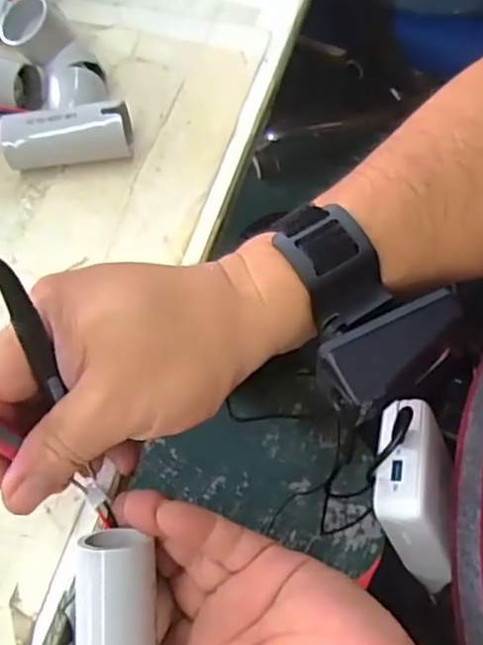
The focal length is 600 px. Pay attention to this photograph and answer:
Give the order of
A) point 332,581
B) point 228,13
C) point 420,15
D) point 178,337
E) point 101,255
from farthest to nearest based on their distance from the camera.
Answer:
point 420,15
point 228,13
point 101,255
point 332,581
point 178,337

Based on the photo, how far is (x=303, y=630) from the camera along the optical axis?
0.251 m

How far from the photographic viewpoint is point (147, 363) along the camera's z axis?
0.229m

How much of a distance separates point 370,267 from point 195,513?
0.130 metres

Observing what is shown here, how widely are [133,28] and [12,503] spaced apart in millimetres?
333

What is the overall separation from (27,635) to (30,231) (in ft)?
0.686

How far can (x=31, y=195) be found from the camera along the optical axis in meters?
0.369

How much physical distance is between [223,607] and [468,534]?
0.116 metres

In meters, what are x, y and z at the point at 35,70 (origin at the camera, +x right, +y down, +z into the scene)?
(-0.136, -0.167, 0.389)

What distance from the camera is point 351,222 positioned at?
0.253 metres

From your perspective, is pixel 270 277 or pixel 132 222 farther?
pixel 132 222

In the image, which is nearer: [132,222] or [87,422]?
[87,422]

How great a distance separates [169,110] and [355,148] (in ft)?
2.953

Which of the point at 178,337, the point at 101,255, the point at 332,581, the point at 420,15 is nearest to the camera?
the point at 178,337

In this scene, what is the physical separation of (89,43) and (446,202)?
0.957ft

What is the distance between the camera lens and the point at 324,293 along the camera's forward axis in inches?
9.97

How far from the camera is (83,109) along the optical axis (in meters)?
0.352

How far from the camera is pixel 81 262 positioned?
34.7cm

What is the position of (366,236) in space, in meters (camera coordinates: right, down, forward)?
(0.053, -0.037, 0.252)

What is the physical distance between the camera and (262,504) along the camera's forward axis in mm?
1009

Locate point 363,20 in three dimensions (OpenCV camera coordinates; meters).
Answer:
(0.157, -0.389, 0.749)

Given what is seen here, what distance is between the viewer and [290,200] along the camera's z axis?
122.9cm

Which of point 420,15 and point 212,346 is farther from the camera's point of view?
point 420,15
